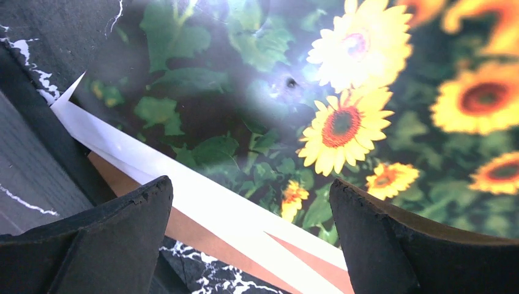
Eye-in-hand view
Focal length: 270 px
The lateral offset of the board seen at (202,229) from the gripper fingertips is 3.6 centimetres to the left.
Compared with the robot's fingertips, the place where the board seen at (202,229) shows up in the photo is lower.
